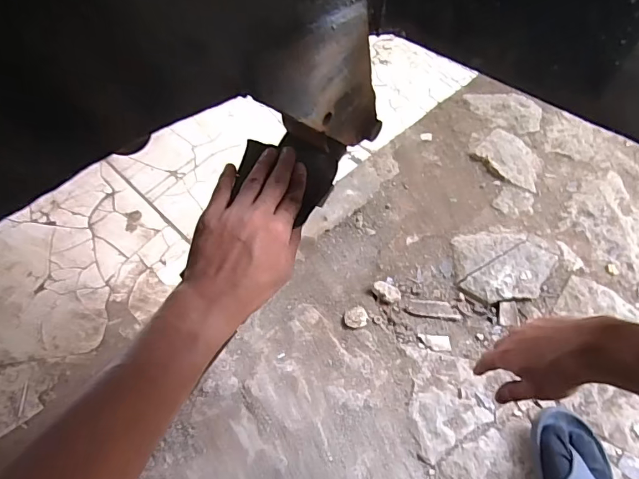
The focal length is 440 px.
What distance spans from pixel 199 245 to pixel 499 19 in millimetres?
281

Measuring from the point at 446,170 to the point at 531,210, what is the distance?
7.28 inches

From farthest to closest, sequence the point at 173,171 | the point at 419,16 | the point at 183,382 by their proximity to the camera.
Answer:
the point at 173,171 > the point at 419,16 > the point at 183,382

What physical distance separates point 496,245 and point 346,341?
344mm

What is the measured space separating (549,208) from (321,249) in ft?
1.539

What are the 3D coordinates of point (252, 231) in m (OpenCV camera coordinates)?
(-0.053, -0.006, 0.353)

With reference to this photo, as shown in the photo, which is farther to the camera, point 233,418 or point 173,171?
point 173,171

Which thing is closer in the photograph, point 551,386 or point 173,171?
point 551,386

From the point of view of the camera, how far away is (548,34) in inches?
11.79

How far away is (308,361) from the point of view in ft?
2.216

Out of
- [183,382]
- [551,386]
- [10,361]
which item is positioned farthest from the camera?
[10,361]

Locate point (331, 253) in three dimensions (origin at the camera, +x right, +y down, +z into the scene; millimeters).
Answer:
(22, 25, 812)

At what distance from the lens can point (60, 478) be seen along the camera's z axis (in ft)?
0.694

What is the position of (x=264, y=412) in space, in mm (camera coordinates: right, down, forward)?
(-77, 245, 630)

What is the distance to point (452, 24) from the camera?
33.3 centimetres

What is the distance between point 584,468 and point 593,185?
0.582 m

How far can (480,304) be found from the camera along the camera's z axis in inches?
30.13

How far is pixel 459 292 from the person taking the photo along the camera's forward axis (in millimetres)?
783

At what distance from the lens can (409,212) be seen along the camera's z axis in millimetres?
859

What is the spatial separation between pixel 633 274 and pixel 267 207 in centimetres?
73.9

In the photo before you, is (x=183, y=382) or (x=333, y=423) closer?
(x=183, y=382)

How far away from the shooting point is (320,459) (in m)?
0.609

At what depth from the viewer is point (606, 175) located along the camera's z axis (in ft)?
3.001
